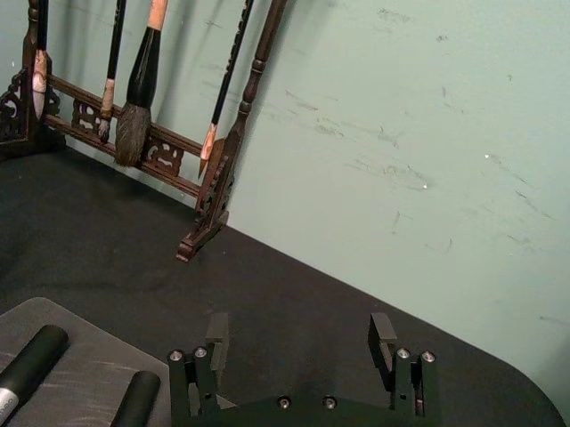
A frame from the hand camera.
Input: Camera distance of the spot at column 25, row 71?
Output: about 14.7 in
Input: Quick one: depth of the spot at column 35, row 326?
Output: about 9.6 in
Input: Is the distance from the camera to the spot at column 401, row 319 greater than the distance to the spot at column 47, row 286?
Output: yes
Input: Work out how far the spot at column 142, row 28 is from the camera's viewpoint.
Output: about 15.6 in
